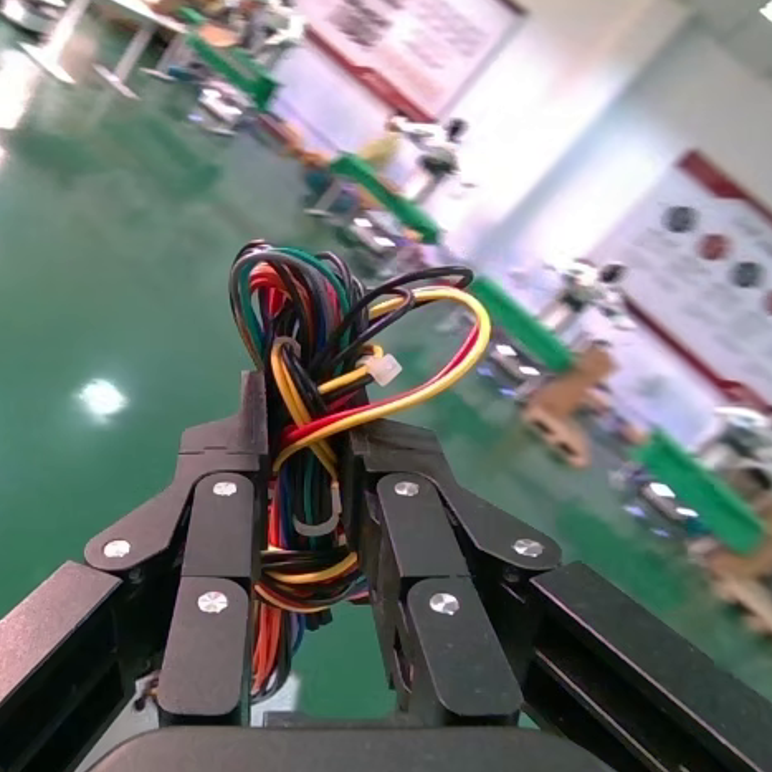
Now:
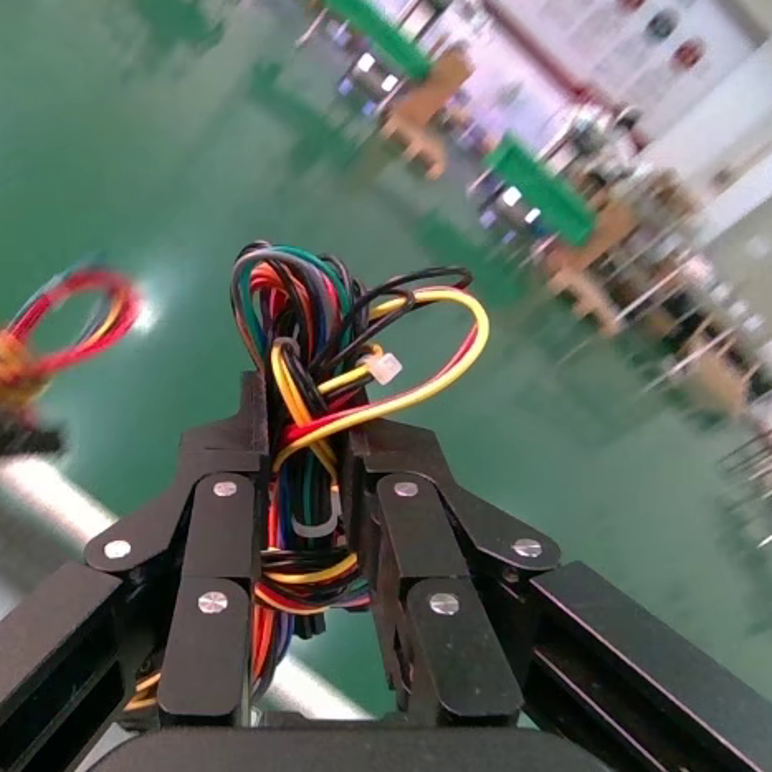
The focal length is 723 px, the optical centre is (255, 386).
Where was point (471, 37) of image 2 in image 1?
[613, 334]
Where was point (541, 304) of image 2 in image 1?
[702, 612]
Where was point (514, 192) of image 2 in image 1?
[665, 486]
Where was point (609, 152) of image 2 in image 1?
[770, 453]
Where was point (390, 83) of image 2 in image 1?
[530, 371]
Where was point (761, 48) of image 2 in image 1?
out of view
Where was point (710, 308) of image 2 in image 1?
out of view
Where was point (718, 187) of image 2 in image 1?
out of view
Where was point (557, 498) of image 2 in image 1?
out of view
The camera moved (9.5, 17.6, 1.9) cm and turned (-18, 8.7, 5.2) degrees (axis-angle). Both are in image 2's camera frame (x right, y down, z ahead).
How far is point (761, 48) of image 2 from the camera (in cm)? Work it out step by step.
Match in image 1: out of view, so can't triangulate
Estimated depth ≈ 328.1 cm
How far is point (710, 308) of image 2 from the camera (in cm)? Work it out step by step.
Match in image 1: out of view, so can't triangulate
Estimated depth ≈ 353.4 cm
